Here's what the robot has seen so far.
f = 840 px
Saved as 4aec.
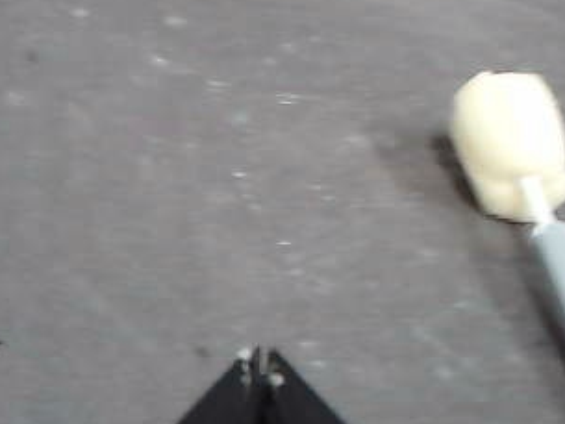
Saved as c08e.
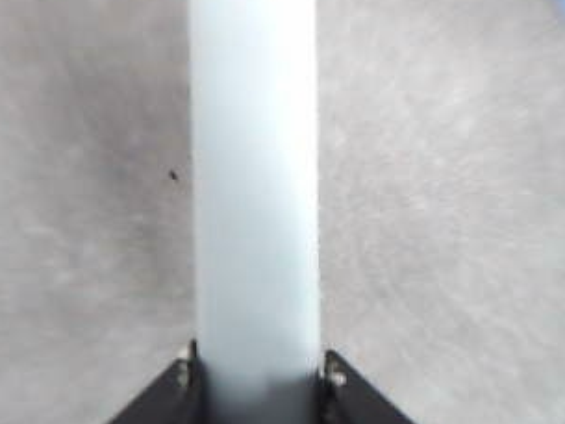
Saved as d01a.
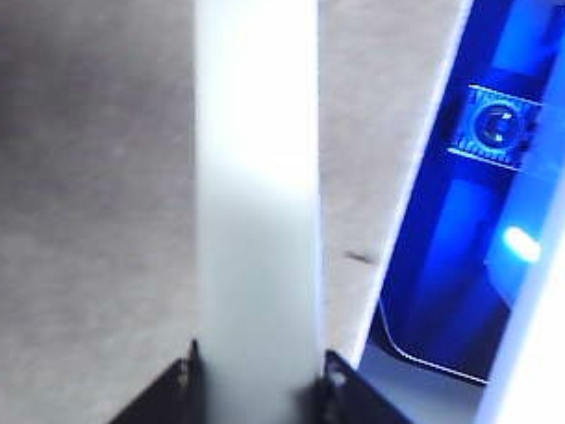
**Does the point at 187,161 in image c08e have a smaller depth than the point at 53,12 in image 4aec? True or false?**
true

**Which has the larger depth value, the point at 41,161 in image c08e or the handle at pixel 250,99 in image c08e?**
the point at 41,161 in image c08e

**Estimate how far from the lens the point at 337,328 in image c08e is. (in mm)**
309 mm

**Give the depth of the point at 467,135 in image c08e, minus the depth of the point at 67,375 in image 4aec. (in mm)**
45 mm

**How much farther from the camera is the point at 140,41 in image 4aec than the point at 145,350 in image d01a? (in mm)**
281 mm

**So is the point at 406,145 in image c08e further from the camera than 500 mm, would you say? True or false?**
false

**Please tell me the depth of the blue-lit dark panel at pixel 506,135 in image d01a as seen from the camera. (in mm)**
919 mm

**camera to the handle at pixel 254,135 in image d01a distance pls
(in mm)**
116 mm

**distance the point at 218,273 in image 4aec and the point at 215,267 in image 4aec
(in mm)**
4 mm

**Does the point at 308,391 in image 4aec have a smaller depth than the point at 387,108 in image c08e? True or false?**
true

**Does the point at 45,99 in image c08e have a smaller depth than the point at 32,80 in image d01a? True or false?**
false

